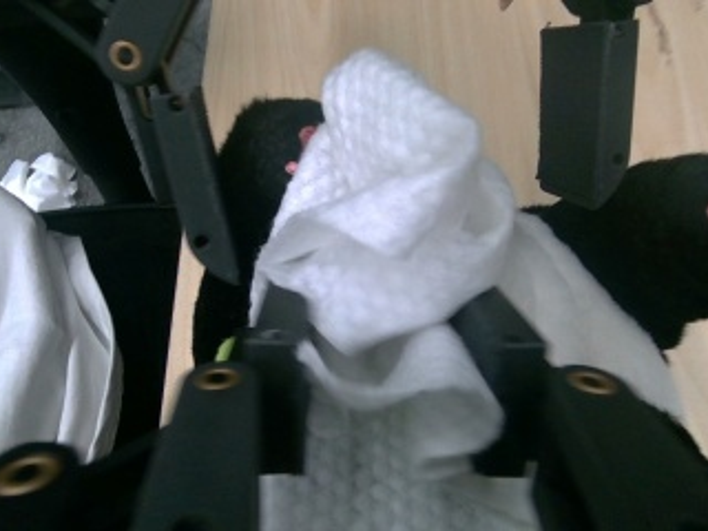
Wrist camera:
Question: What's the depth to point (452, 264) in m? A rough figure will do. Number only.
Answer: 0.09

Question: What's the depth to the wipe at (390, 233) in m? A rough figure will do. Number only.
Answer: 0.08

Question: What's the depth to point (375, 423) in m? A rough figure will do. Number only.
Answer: 0.08

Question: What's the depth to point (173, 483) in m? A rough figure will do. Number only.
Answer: 0.05

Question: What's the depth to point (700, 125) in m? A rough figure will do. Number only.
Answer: 0.25

